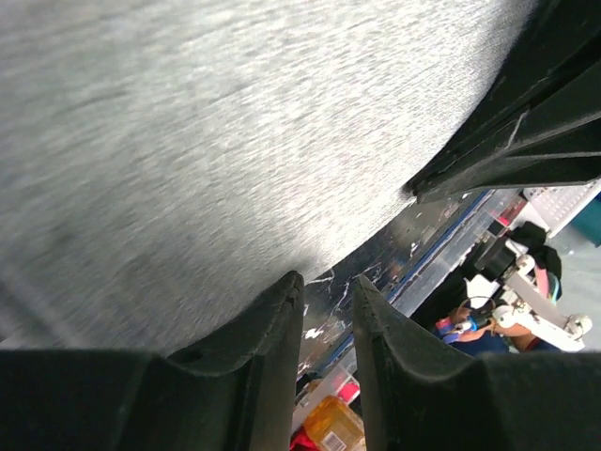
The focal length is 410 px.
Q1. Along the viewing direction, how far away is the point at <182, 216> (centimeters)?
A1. 7.9 centimetres.

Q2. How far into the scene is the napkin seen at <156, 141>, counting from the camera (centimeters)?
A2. 6.3 centimetres.

